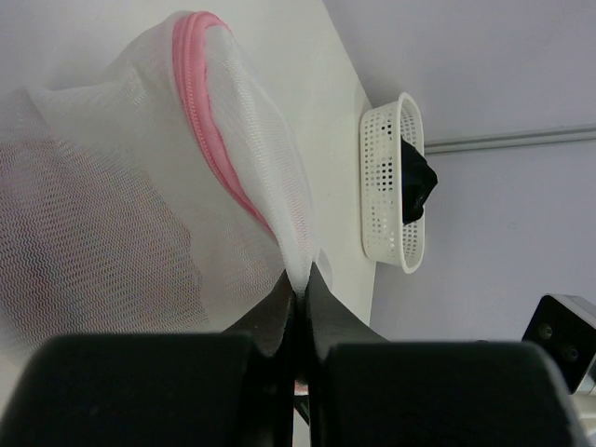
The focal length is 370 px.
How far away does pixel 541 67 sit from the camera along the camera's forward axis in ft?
2.10

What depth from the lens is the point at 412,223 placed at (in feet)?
2.78

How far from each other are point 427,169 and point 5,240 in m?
0.72

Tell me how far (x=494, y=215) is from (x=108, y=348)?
0.89 metres

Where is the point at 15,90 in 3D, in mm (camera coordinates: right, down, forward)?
(-166, -78, 209)

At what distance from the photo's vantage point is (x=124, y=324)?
180 mm

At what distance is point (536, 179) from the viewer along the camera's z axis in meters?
0.79

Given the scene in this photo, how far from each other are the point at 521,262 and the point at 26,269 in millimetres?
819

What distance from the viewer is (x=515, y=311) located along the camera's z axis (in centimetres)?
72.2

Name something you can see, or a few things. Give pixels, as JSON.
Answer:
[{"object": "mesh", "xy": [65, 186]}]

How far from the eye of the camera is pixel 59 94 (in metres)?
0.21

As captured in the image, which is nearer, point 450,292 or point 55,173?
point 55,173

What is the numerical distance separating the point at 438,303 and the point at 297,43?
596 millimetres

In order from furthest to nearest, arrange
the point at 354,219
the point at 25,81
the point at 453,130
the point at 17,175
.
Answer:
the point at 453,130, the point at 354,219, the point at 25,81, the point at 17,175

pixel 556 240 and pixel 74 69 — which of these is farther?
pixel 556 240

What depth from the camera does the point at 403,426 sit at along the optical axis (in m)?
0.03

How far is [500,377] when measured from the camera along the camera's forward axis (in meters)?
0.03

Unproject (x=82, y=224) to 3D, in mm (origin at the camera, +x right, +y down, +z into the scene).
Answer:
(-113, 0, 185)
